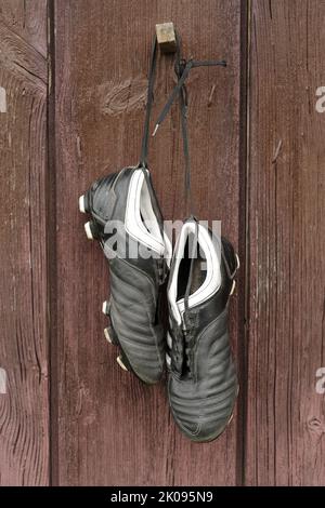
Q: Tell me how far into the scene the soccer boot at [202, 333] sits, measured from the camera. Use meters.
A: The camera is 0.725 m from the soccer boot at [202, 333].
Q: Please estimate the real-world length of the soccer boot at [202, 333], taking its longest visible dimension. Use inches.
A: Probably 11.0 in.
